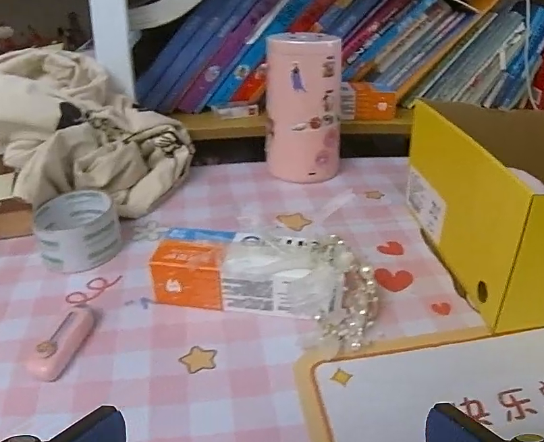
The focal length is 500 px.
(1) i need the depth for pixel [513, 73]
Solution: 28.1 inches
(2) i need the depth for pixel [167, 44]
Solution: 25.2 inches
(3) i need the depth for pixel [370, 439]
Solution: 10.8 inches
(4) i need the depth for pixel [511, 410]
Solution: 11.2 inches
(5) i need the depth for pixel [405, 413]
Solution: 11.4 inches
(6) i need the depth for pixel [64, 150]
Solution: 18.9 inches
